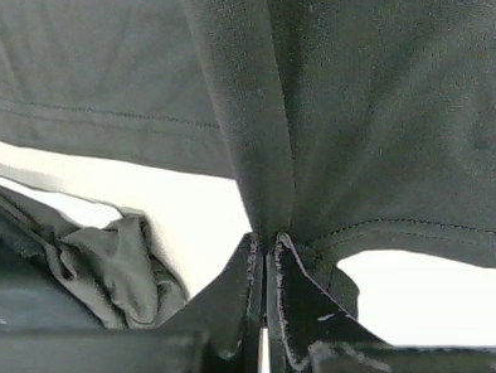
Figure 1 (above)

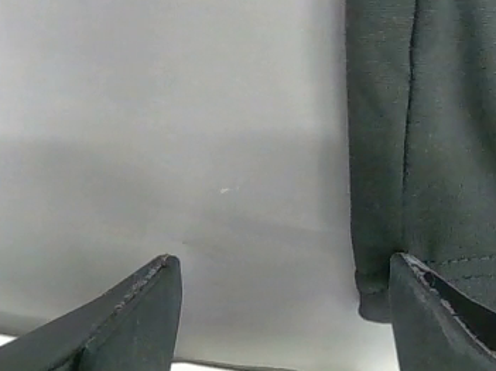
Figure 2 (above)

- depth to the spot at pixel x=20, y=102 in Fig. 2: 14 cm
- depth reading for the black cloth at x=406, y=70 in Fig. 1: 15 cm
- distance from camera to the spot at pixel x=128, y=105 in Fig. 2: 13 cm
